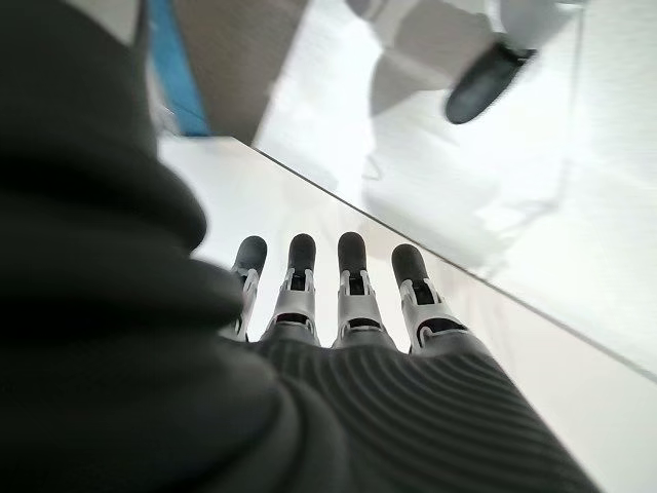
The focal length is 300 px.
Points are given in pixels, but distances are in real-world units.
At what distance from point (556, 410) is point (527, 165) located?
0.329m

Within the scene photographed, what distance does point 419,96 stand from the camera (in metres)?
0.460

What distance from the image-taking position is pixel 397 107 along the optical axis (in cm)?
47.2

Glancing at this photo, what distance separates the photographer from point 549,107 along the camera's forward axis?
0.414 m

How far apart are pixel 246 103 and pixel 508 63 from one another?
400mm

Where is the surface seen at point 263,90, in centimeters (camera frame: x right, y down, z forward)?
(-6.8, -27.4, 53.2)

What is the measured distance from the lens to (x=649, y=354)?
1.321 ft

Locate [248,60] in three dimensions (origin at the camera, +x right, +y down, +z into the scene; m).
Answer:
(-0.092, -0.327, 0.530)

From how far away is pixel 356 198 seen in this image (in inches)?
20.23

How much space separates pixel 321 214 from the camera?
1.276ft

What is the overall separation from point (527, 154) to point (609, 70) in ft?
0.445

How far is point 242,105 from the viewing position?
1.801 feet

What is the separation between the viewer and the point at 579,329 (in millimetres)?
430

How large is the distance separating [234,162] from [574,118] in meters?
0.462

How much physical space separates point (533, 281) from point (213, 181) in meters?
0.463

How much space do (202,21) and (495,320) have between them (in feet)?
2.157

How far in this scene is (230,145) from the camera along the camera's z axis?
0.462 meters

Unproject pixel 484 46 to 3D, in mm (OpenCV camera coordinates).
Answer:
(251, -279, 420)
